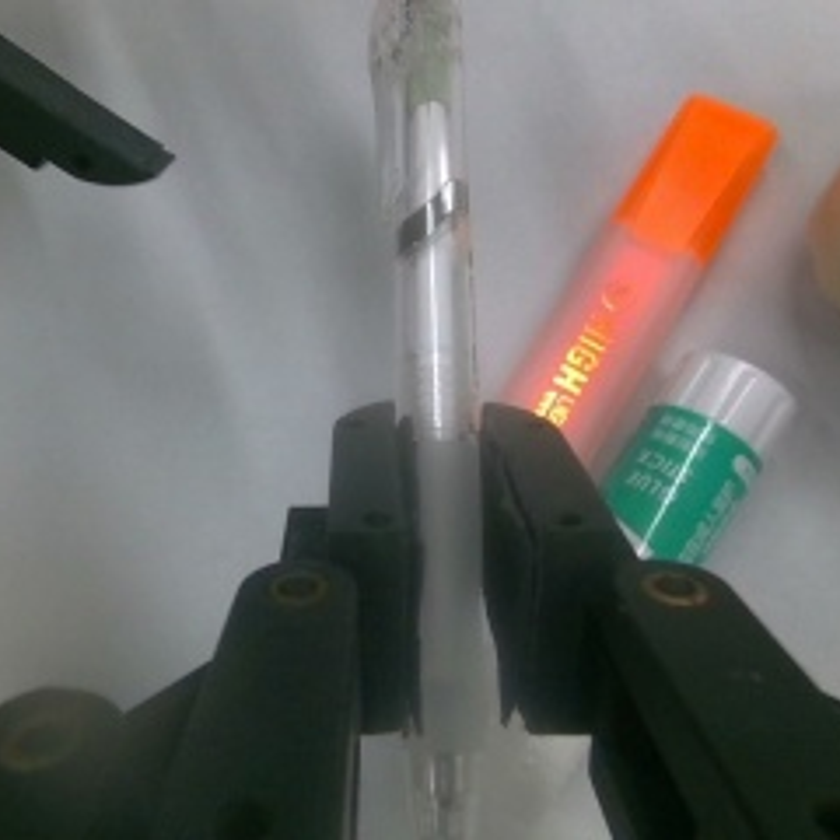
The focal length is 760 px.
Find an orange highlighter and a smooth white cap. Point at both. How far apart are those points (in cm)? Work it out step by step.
Orange highlighter: pixel (575, 383), depth ~ 16.2 cm
Smooth white cap: pixel (719, 386), depth ~ 14.8 cm
Gap across the image ~ 2.4 cm
Depth gap = 16.2 - 14.8 = 1.4 cm
Total distance = sqrt(gap across the image**2 + depth gap**2) = sqrt(2.4**2 + 1.4**2) = 2.8 cm
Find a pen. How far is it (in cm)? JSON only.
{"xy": [449, 638], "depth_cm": 8.6}
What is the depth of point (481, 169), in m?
0.195
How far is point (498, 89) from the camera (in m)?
0.201
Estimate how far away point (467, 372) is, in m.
0.090
